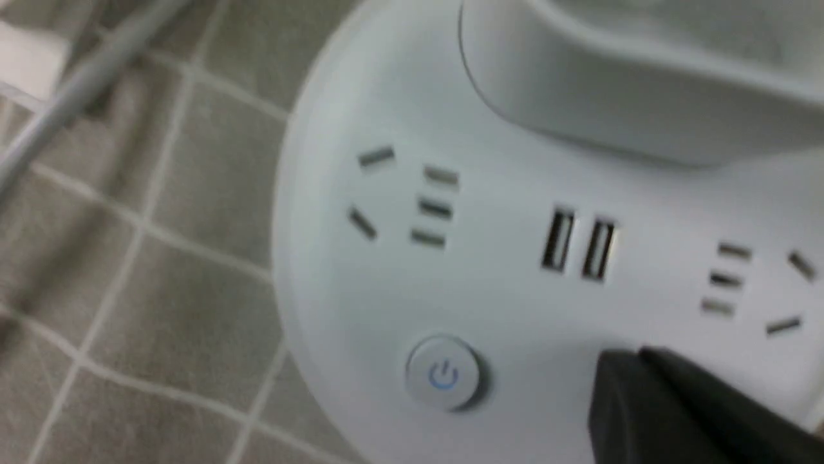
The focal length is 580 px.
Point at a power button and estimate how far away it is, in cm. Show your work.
Location: (443, 373)
Edges: (407, 362), (479, 382)
Apparent size = sqrt((479 - 407)**2 + (382 - 362)**2) = 75 px
True size ~ 1.6 cm
Distance = focal length * true size / apparent size = 580 * 1.6 / 75 = 12.4 cm
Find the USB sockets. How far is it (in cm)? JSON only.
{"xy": [599, 250], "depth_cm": 12.7}
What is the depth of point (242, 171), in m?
0.147
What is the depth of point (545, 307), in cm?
12.7
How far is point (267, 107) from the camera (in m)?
0.146
